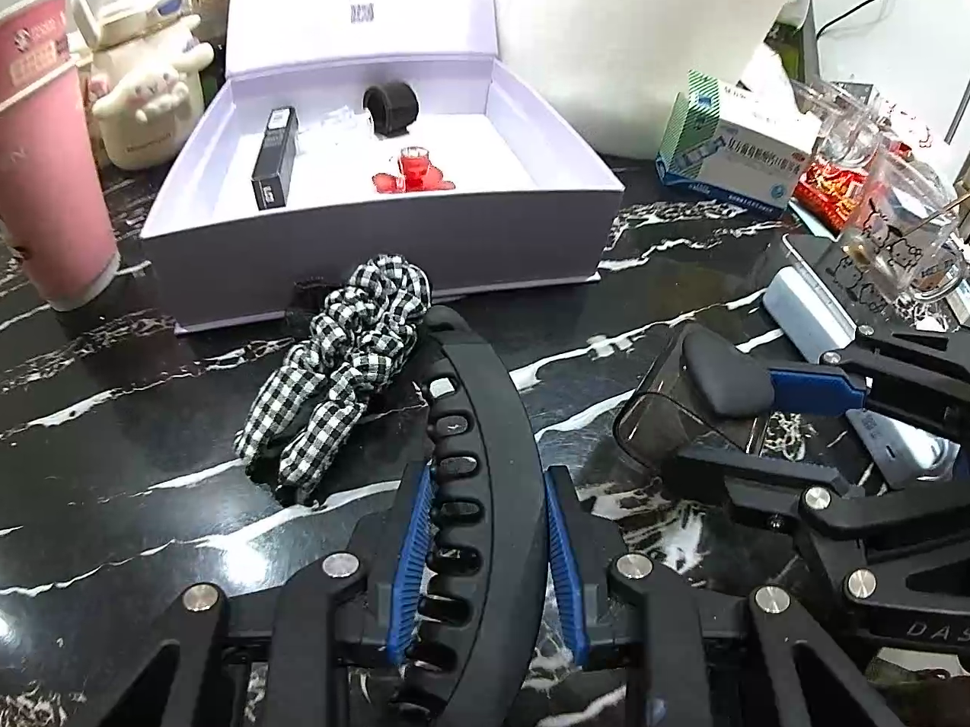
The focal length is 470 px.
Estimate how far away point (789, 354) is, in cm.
23.2
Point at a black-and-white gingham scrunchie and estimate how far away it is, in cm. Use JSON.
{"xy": [363, 333], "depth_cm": 15.8}
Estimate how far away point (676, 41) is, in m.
0.27
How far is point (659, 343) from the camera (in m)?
0.23
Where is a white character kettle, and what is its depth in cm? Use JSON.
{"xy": [148, 58], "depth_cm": 22.1}
